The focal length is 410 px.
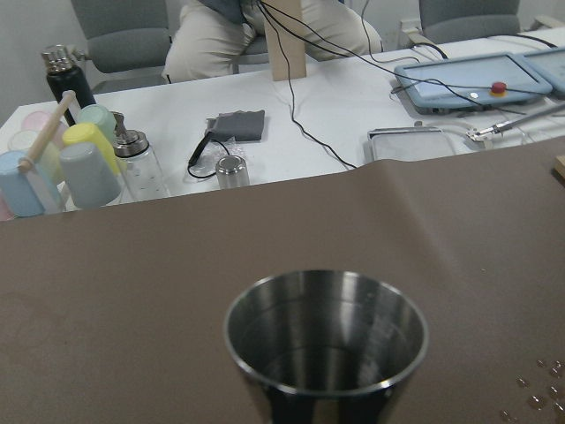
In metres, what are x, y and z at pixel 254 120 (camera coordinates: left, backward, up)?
(0.064, -0.927, 0.212)

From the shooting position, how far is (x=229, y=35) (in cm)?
130.7

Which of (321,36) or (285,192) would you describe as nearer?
(285,192)

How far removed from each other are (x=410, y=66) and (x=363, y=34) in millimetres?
290

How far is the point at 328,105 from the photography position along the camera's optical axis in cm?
98.3

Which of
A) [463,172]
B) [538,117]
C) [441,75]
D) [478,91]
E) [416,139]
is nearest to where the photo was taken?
[463,172]

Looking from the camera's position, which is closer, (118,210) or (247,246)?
(247,246)

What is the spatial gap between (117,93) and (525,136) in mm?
1026

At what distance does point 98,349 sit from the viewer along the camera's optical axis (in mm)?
411

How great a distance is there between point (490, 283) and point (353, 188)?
8.34 inches

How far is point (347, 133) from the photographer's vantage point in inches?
34.58

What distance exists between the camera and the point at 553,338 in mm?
375

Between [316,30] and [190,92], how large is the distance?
18.99 inches

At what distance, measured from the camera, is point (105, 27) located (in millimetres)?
1991

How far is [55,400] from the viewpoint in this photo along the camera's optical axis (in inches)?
14.73

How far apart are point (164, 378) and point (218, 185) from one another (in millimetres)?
447

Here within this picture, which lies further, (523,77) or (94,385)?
(523,77)

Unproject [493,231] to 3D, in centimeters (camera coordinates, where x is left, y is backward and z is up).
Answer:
(-24.7, -48.2, -2.1)

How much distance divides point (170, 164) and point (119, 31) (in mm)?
1519

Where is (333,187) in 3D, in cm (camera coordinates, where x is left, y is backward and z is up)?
(-7.0, -57.4, 3.7)

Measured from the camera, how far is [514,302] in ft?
1.34

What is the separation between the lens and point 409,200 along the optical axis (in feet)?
1.76

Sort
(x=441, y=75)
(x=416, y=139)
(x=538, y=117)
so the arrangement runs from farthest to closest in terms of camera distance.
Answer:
(x=441, y=75) > (x=538, y=117) > (x=416, y=139)
